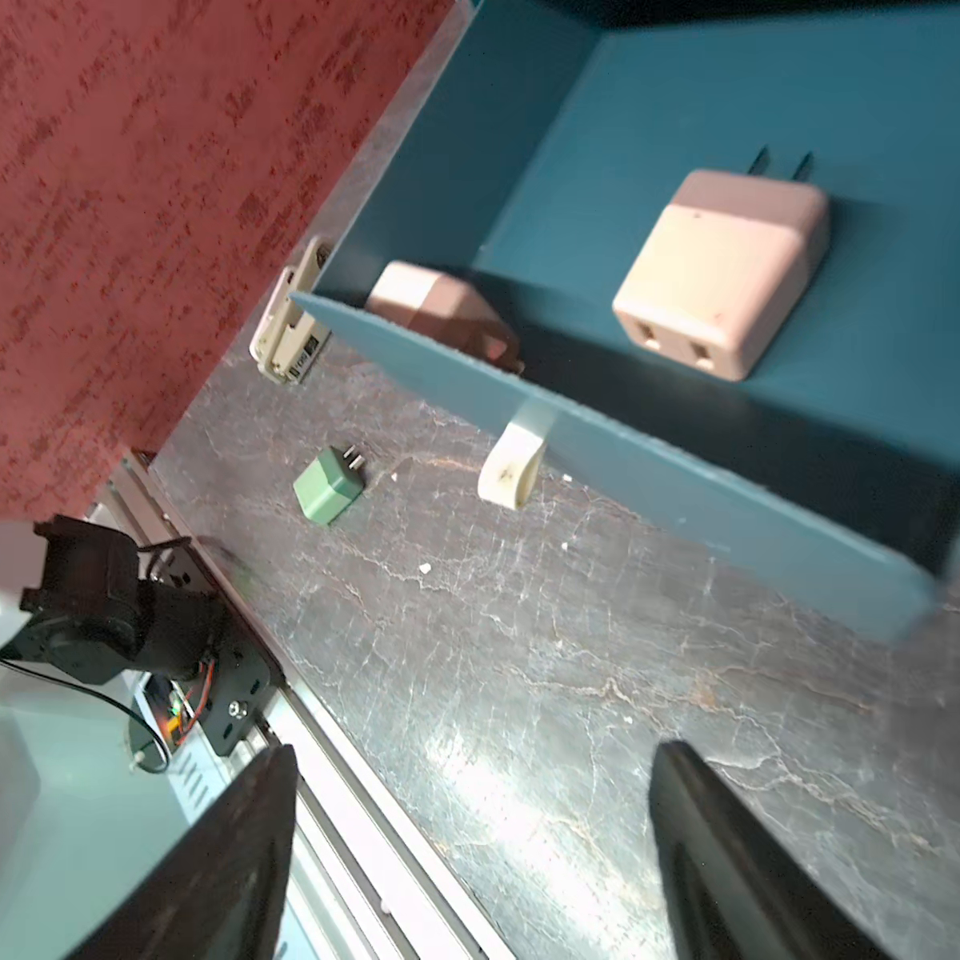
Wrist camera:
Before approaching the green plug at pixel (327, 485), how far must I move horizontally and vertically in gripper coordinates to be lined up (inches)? Left 4.3 inches, down 4.2 inches.
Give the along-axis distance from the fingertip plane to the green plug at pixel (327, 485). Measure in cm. 30.6 centimetres.
